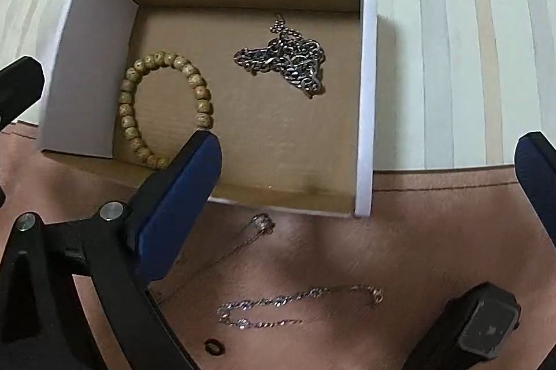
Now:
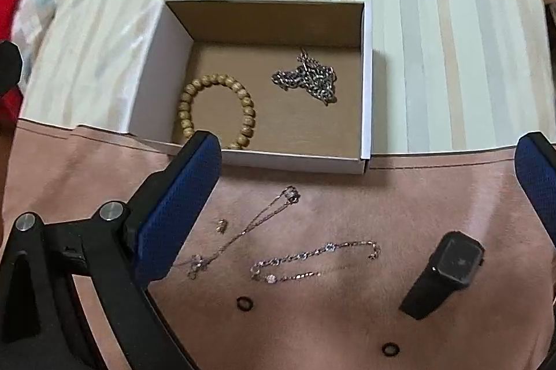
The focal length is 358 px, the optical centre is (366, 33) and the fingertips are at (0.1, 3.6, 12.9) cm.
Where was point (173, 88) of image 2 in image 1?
[112, 72]
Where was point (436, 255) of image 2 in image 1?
[456, 315]
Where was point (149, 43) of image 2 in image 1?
[66, 13]
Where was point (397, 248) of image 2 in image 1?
[404, 295]
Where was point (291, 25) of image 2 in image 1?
out of view
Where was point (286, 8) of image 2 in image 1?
out of view
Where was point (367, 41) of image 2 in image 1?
[369, 4]
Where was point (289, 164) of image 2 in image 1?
[259, 188]
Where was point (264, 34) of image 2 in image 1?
out of view
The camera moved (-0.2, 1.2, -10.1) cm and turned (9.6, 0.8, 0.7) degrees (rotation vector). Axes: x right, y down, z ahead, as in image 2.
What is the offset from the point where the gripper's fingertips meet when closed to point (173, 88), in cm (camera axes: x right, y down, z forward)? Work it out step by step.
In image 1: (112, 72)
Lens distortion: too large to triangulate
Estimated depth ≈ 28.4 cm
Right of the camera ≈ -17.3 cm
Down from the camera ≈ 4.9 cm
Offset = (right, down, depth) - fingertips = (-17.3, 4.9, 28.4) - (0.1, 3.6, 12.9) = (-17.4, 1.3, 15.5) cm
Between the fingers? no
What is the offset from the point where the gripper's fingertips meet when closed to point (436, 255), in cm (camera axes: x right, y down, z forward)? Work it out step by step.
In image 1: (456, 315)
Lens distortion: too large to triangulate
Estimated depth ≈ 20.5 cm
Right of the camera ≈ 4.7 cm
Down from the camera ≈ 15.1 cm
Offset = (right, down, depth) - fingertips = (4.7, 15.1, 20.5) - (0.1, 3.6, 12.9) = (4.6, 11.5, 7.6) cm
Between the fingers? no
